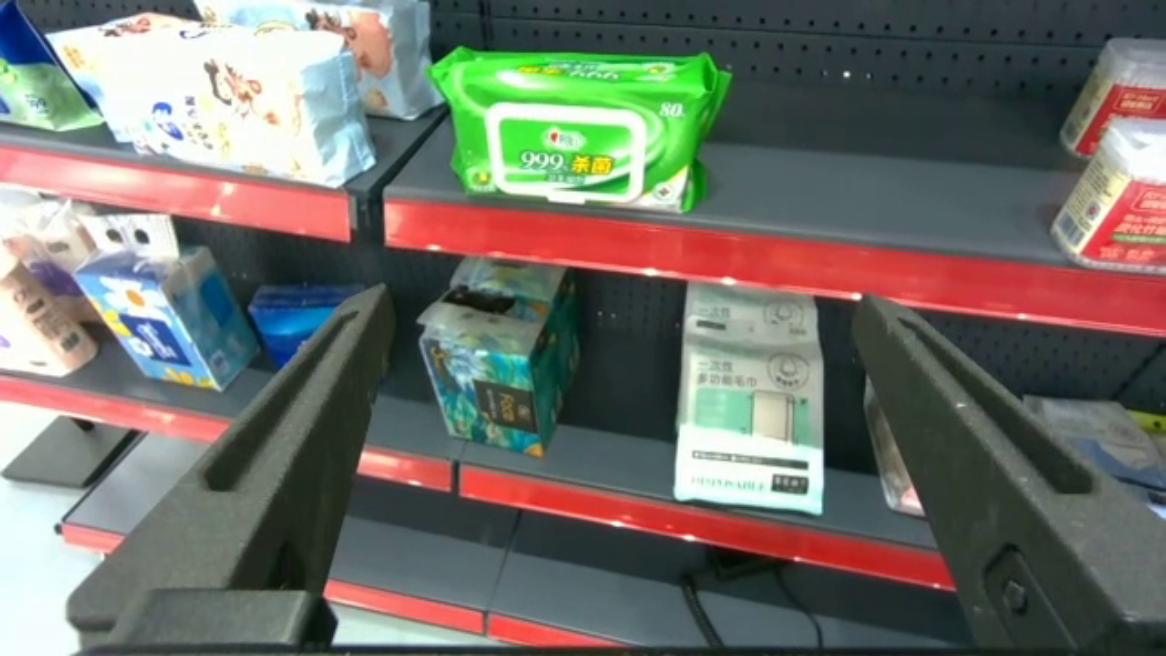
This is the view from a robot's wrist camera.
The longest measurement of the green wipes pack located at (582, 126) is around 17.9 centimeters.
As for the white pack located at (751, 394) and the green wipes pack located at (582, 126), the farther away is the white pack.
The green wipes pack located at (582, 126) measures 10.6 centimeters across.
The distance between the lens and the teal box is 63.2 centimeters.
